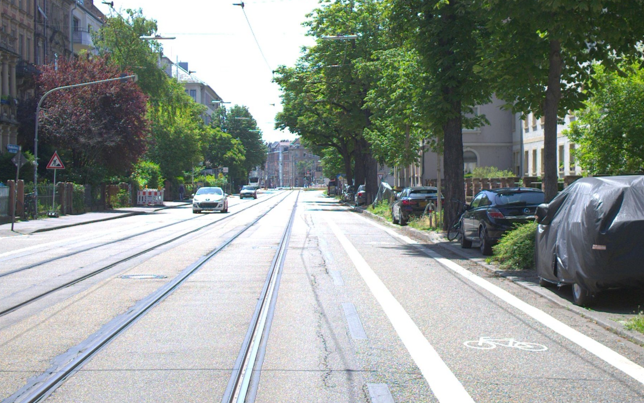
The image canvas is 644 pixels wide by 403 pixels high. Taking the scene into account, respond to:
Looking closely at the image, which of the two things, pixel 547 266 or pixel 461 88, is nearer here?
pixel 547 266

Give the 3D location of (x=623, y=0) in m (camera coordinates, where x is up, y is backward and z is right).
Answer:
(3.28, -20.15, 4.98)

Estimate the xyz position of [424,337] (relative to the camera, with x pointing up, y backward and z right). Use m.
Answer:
(-1.38, -12.46, 1.04)

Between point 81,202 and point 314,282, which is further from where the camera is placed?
point 81,202

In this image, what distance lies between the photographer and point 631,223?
597 inches

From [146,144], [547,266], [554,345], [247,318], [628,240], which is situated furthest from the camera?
[146,144]

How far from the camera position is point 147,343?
11807mm

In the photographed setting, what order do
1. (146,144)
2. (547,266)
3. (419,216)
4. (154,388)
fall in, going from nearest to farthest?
(154,388) → (547,266) → (419,216) → (146,144)

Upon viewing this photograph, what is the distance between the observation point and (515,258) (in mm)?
22614

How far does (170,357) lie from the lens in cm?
1082

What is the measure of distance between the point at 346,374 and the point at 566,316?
6.13 meters

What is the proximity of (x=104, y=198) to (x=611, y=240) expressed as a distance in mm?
55216

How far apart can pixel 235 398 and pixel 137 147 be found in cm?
6122

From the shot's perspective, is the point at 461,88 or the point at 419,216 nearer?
the point at 461,88

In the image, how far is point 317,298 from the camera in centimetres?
1661

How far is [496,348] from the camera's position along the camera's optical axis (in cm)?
1198

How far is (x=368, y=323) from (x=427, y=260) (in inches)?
473

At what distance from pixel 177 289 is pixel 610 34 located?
11.5 metres

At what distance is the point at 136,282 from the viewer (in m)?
18.9

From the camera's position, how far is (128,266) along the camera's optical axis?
2273 centimetres

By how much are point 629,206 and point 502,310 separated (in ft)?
6.77

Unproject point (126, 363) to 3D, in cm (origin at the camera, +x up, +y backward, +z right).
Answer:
(-137, -1050, -167)

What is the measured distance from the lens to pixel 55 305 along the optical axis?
15.4m
